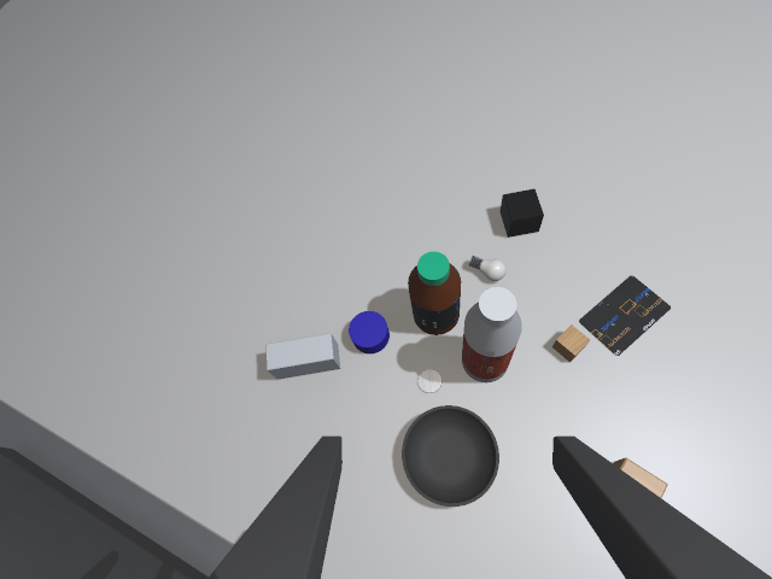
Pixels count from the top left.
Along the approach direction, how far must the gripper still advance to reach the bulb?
412 millimetres
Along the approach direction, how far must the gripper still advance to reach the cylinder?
385 millimetres
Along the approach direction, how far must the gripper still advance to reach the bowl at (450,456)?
326 millimetres
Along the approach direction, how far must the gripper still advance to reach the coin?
370 millimetres
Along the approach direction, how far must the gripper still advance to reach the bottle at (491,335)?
264 millimetres
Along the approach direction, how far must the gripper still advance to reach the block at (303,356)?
363 millimetres
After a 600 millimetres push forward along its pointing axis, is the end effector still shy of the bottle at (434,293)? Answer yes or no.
No
